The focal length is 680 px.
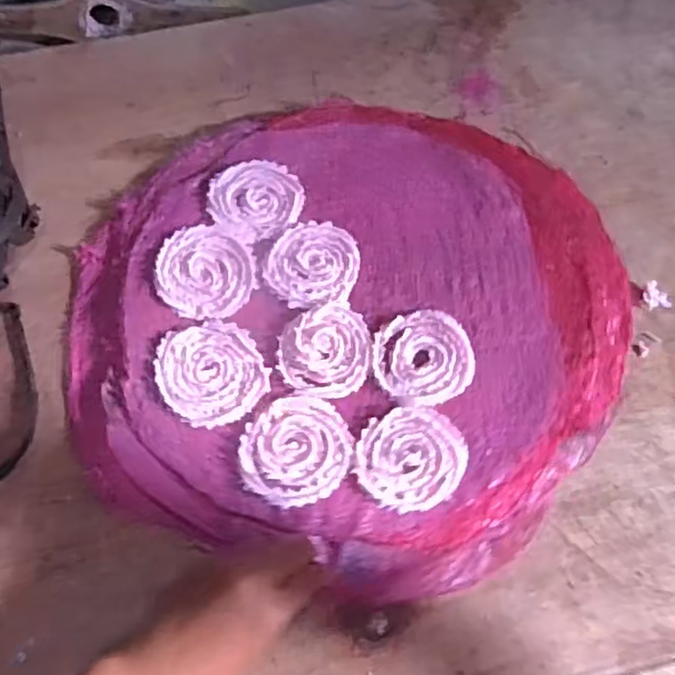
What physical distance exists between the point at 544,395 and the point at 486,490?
8.5 cm

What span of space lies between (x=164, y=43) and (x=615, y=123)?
0.432 m

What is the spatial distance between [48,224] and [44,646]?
1.070ft

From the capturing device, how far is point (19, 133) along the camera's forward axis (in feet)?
2.000

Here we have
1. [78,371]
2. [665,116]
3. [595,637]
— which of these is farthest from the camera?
[665,116]

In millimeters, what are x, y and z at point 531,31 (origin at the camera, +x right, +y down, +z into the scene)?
(192, -303, 679)

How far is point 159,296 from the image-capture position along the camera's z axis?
0.529 meters

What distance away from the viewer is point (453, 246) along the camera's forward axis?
22.15 inches

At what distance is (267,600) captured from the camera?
15.35 inches

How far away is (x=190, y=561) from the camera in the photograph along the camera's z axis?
0.465 meters

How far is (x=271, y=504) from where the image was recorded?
1.530ft

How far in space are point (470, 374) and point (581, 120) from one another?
0.280m

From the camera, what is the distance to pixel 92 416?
501 mm

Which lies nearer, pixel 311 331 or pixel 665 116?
pixel 311 331

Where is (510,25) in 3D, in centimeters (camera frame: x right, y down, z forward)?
(17.2, -31.0, 68.0)

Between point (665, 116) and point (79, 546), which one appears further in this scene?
point (665, 116)

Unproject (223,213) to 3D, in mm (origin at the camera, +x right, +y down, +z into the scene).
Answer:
(-95, -103, 569)

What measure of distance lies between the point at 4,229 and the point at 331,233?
0.253 m

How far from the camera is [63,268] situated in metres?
0.560

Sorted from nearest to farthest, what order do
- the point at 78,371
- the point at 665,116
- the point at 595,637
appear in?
the point at 595,637, the point at 78,371, the point at 665,116

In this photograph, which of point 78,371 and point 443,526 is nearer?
point 443,526

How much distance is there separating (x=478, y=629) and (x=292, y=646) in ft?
0.406

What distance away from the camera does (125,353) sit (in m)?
0.509
